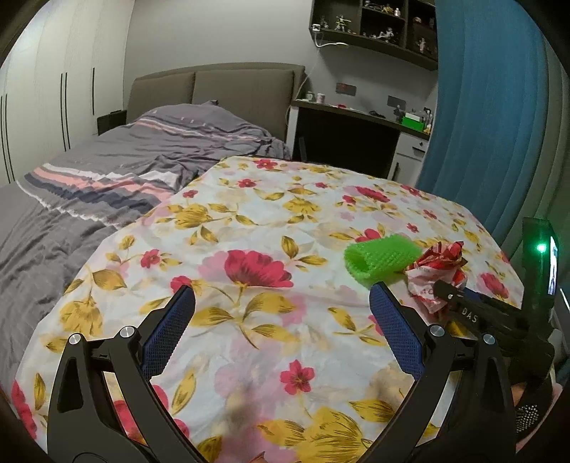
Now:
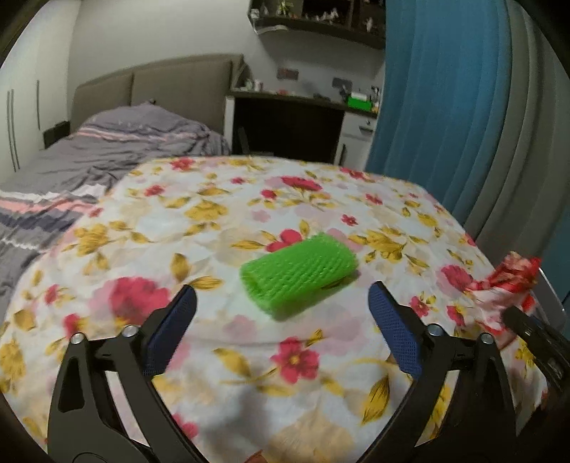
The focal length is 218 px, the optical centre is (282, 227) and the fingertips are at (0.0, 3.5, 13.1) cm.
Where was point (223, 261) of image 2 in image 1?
[325, 246]
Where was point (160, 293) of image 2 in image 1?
[275, 264]
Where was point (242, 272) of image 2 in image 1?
[346, 254]
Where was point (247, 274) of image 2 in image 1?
[356, 254]
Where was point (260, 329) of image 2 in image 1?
[360, 296]
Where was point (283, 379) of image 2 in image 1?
[377, 333]
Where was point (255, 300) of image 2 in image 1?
[356, 275]
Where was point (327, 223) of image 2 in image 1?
[396, 228]
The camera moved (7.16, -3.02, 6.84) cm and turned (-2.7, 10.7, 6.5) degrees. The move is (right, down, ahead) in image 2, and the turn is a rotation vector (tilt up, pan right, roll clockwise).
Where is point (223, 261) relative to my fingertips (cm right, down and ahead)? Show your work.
Match in image 1: (325, 246)
Lens distortion: small
Corrected for the turn = (325, 246) rotated by (2.7, -10.7, -6.5) degrees = (285, 233)
Parallax in x = 285 − 223 = 62 px
Pixels from centre = 285 − 282 = 3 px
Depth = (focal length × move right − pixels from centre × move ahead) ÷ parallax = (218 × 7.16 − 3 × 6.84) ÷ 62 = (1560.88 − 20.52) ÷ 62 = 1540.36 ÷ 62 = 24.8 cm
Right of the camera ≈ -7.1 cm
Down from the camera ≈ 4.1 cm
From the fingertips = (right, down, depth) − fingertips = (-7.1, 4.1, 24.8) − (0.0, 3.5, 13.1) = (-7.1, 0.6, 11.7) cm
Would closing now pinch that exact spot? no
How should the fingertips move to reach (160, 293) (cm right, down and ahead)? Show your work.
Match in image 1: (275, 264)
Lens distortion: too large to triangulate
Depth ≈ 18.7 cm
Right of the camera ≈ -12.4 cm
Down from the camera ≈ 6.7 cm
From the fingertips = (right, down, depth) − fingertips = (-12.4, 6.7, 18.7) − (0.0, 3.5, 13.1) = (-12.4, 3.2, 5.6) cm
Would closing now pinch that exact spot? no
